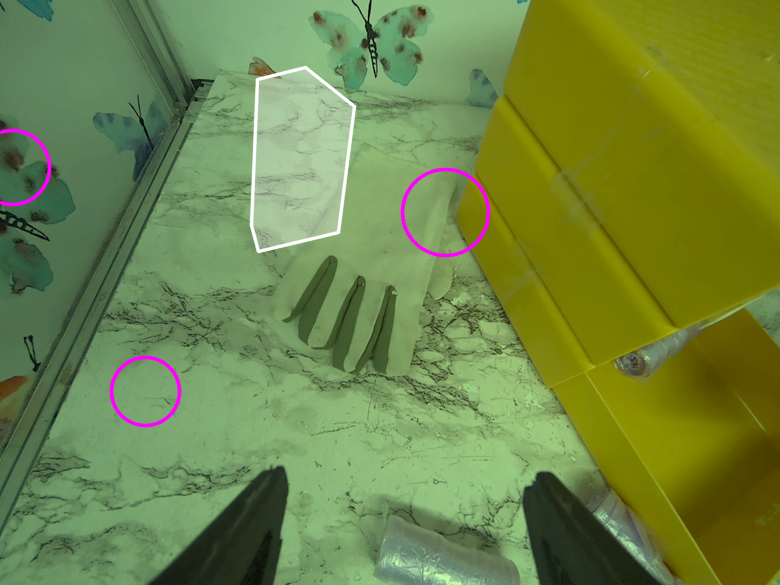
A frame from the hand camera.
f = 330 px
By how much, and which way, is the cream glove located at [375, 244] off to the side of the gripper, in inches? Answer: left by 1.2 inches
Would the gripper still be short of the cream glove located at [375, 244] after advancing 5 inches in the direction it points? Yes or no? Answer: yes
